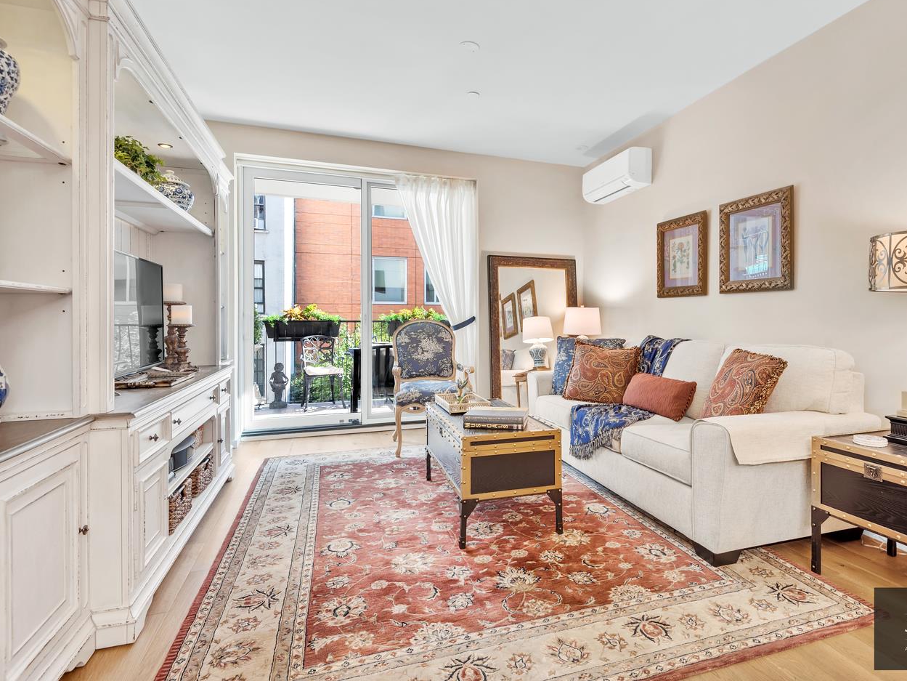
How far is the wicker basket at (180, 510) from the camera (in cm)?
225.0
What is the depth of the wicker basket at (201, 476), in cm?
267.1
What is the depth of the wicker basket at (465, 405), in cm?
289.0
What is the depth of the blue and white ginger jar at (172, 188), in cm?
284.8
